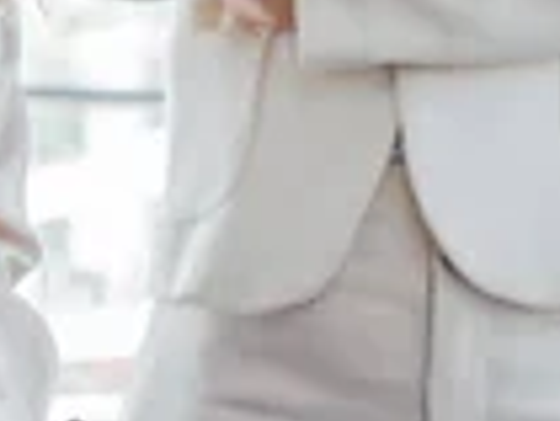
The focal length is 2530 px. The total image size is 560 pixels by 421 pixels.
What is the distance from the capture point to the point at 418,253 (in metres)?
1.41

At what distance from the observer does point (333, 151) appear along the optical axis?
144 centimetres

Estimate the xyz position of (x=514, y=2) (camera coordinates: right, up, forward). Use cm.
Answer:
(14, 12, 147)

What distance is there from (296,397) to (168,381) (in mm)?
99

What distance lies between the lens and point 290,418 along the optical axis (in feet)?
4.59

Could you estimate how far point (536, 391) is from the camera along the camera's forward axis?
1.37m

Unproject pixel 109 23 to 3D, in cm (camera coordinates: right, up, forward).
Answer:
(-31, 34, 462)

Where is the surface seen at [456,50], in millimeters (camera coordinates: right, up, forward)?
(101, 92, 1451)

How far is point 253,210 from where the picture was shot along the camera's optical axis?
144cm

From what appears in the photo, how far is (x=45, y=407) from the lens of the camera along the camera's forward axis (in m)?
1.15

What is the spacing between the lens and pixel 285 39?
4.96ft

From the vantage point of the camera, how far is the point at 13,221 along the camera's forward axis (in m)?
1.15

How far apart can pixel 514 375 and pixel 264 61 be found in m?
0.27

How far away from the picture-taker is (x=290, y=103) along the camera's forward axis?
1.48m
